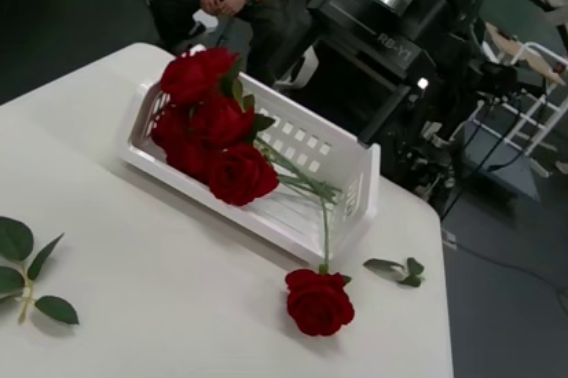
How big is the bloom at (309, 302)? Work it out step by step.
Physical span ≈ 7.4 cm
Opposite edges: (287, 304), (349, 301)
Apparent span = sqrt((349 - 287)^2 + (304 - 301)^2) = 62 px
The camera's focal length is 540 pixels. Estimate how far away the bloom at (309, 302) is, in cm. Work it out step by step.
Distance from the camera = focal length * physical span / apparent span = 540 * 7.4 / 62 = 64.5 cm
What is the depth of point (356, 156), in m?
0.945
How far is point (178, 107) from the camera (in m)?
0.792
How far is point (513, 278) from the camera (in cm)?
283.8
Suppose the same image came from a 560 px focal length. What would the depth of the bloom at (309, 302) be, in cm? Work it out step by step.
Distance from the camera = focal length * physical span / apparent span = 560 * 7.4 / 62 = 66.8 cm
